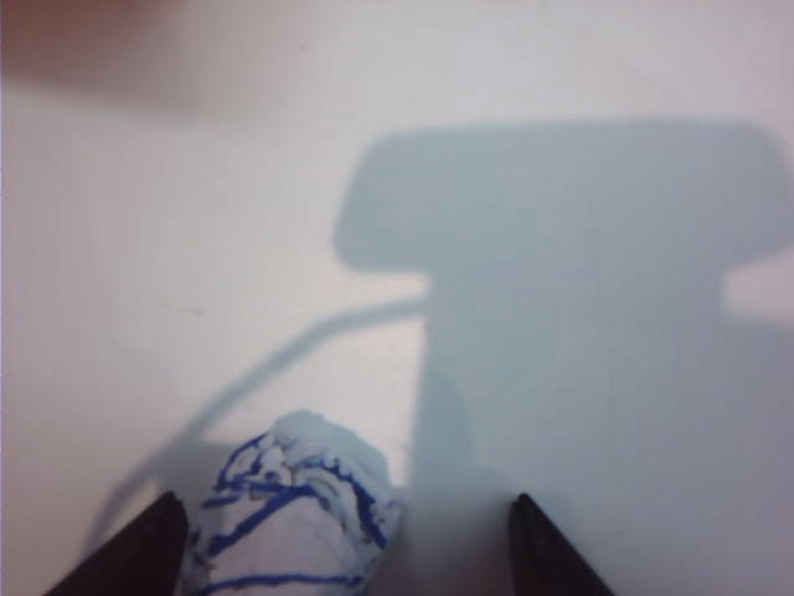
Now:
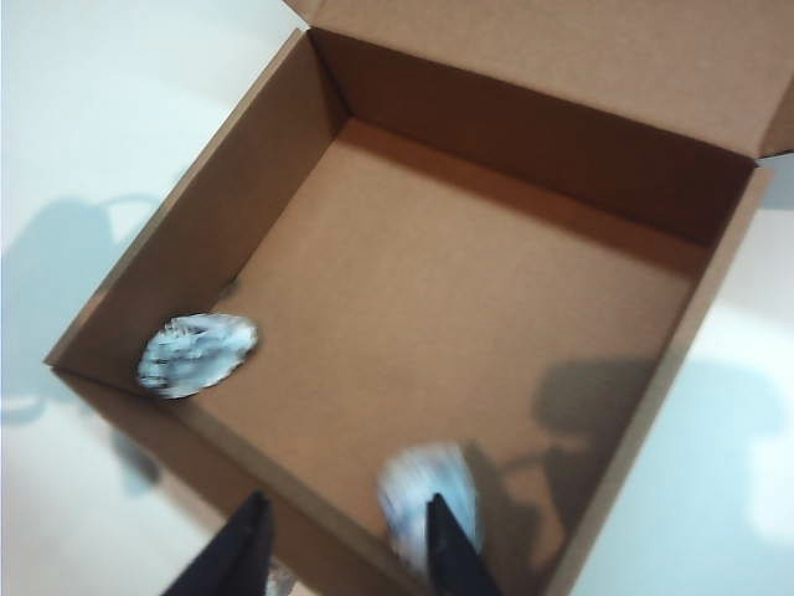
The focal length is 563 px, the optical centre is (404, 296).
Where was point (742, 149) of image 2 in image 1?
out of view
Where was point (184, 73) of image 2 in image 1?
out of view
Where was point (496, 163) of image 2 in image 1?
out of view
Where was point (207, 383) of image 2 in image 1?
out of view
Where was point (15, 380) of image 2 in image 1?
out of view
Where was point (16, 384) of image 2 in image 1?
out of view
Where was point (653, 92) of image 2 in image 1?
out of view
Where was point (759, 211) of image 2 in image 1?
out of view
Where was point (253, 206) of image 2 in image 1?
out of view
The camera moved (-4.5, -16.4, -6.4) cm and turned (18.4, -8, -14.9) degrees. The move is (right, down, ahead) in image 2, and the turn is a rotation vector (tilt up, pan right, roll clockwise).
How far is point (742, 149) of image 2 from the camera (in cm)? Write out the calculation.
Same point in image 1: out of view, so can't triangulate
Depth ≈ 18.4 cm
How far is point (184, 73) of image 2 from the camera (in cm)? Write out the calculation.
Same point in image 1: out of view, so can't triangulate
Depth ≈ 36.5 cm
